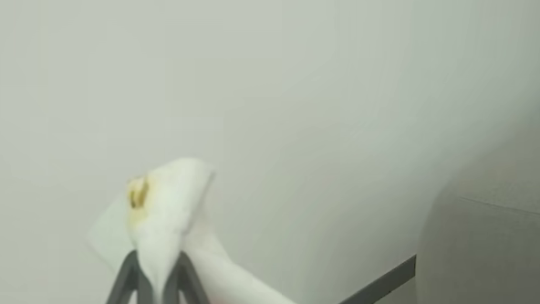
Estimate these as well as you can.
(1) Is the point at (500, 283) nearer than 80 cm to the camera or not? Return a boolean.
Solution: true
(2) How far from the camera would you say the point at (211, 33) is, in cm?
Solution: About 63.4 cm.
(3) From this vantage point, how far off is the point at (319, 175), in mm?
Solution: 785 mm from the camera.
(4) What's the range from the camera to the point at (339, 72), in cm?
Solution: Its depth is about 77.8 cm.
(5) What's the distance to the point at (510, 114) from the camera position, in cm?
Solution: 107.2 cm or so.
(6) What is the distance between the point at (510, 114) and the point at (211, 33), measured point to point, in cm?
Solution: The distance is about 73.0 cm.
